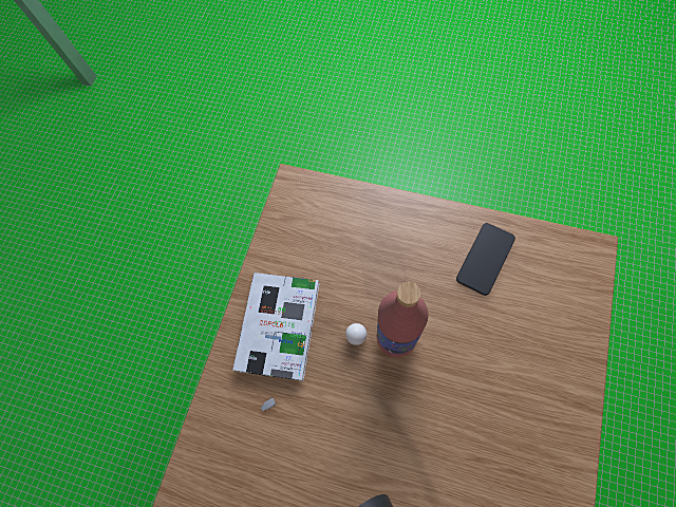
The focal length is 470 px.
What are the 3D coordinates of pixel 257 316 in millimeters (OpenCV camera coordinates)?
(-154, 120, 894)

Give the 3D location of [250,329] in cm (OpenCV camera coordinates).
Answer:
(-16.5, 14.3, 88.6)

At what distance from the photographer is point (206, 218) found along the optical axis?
1.774 m

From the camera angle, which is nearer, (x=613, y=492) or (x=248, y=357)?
(x=248, y=357)

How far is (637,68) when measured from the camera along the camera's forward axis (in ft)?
6.203

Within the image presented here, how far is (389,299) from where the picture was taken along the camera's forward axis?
2.278 ft

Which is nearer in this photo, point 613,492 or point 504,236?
point 504,236

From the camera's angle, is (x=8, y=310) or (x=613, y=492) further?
(x=8, y=310)

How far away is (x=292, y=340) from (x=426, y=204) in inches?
15.52

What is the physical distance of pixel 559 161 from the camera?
1.763 m

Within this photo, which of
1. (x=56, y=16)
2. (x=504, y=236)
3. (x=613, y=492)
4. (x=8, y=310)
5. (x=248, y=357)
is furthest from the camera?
(x=56, y=16)

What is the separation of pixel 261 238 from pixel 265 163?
934mm

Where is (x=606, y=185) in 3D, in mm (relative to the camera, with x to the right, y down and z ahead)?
(986, -250, 1715)

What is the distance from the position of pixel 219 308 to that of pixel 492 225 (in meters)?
1.040

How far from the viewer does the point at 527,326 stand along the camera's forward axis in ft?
2.875

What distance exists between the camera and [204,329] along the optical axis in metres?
1.620

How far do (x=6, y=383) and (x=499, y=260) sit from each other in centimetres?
165.5

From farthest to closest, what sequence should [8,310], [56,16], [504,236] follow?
1. [56,16]
2. [8,310]
3. [504,236]

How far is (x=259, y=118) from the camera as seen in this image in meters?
1.922

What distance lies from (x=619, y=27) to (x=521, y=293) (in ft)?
5.575

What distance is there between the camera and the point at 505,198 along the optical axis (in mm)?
1723

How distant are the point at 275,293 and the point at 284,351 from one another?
11.4 centimetres

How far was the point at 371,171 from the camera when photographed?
70.85 inches
